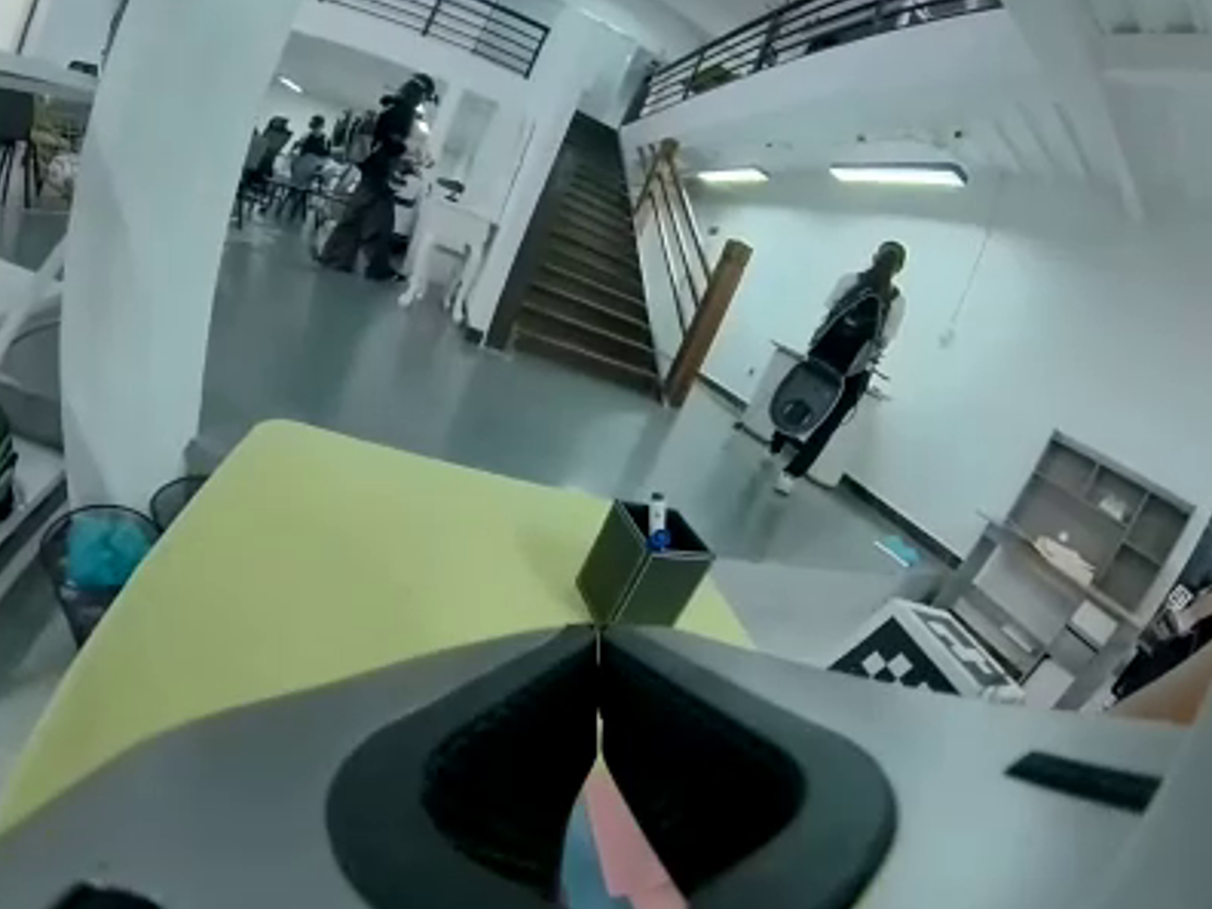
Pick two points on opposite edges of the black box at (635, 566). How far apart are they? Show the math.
Actual span ≈ 10.5 cm
Endpoints: (595, 548), (689, 592)
Span in pixels = sqrt((689 - 595)^2 + (592 - 548)^2) = 104 px
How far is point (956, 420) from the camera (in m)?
2.577
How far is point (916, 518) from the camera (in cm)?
266.0
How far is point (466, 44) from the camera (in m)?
4.652
